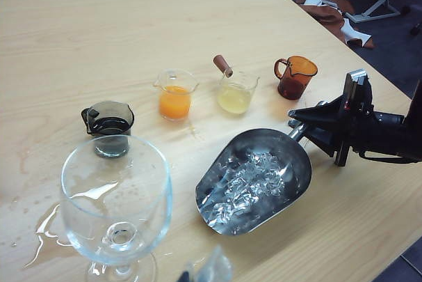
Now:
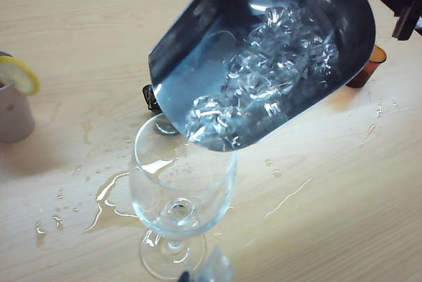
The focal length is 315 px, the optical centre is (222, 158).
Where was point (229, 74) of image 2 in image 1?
moved
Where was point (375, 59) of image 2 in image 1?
[308, 73]
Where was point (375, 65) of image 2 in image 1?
[308, 77]
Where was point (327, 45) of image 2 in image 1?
moved
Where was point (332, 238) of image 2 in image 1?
[280, 244]
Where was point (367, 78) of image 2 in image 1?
[302, 90]
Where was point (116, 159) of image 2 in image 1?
[56, 187]
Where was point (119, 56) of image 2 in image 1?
[56, 80]
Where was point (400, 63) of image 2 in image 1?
[331, 74]
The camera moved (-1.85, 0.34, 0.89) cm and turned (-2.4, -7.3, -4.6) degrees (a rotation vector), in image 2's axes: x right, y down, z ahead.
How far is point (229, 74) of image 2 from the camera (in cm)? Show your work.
Match in image 1: it moved, so can't triangulate
Depth by eye ~ 20.9 cm
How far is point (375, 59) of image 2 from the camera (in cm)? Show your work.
Match in image 1: (308, 73)
Lens distortion: small
Corrected for the turn = (308, 73) rotated by (2.4, 7.3, 4.6) degrees = (362, 64)
Parallax in x = 362 - 375 = -13 px
Pixels from centre = 362 - 222 = 140 px
Depth = (focal length * move right - pixels from centre * move ahead) / parallax = (315 * (-1.85) - 140 * 0.89) / (-13) = (-582.75 - 124.6) / (-13) = -707.35 / (-13) = 54.4 cm
